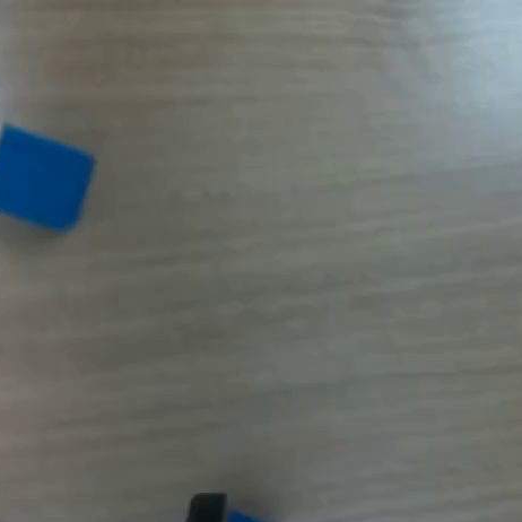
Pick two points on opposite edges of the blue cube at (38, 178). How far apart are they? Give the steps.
True size: about 2.5 cm
Endpoints: (25, 219), (51, 142)
Size in pixels = sqrt((51 - 25)^2 + (219 - 142)^2) = 81 px
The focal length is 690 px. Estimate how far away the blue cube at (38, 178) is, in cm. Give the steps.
Depth = focal length * true size / size in pixels = 690 * 2.5 / 81 = 21.3 cm
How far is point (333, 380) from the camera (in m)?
0.258
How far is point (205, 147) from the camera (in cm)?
24.3
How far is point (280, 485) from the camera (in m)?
0.260
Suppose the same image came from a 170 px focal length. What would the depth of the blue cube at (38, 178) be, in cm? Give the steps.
Depth = focal length * true size / size in pixels = 170 * 2.5 / 81 = 5.2 cm
